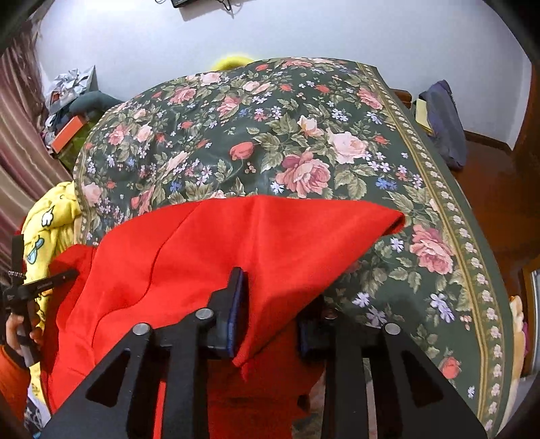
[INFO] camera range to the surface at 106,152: 327 millimeters
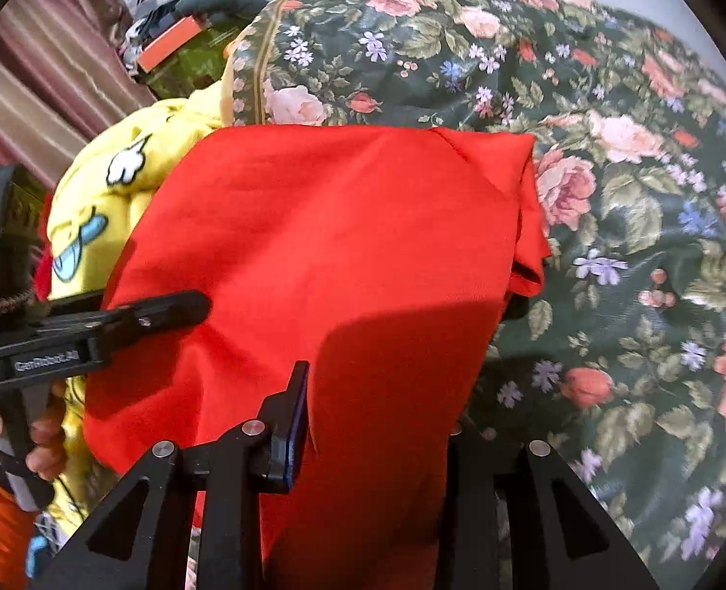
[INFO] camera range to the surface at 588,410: 86 millimeters
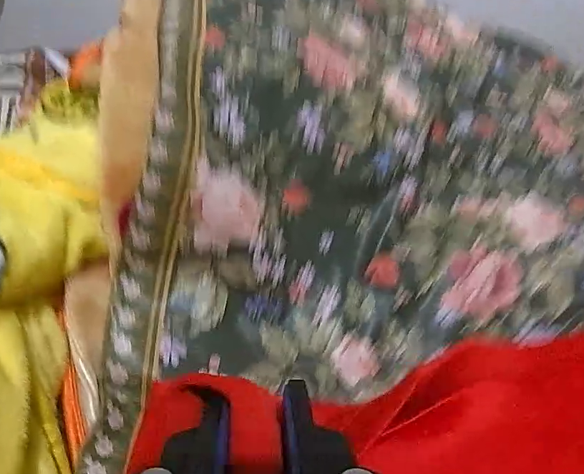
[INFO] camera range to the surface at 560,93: 420 millimeters
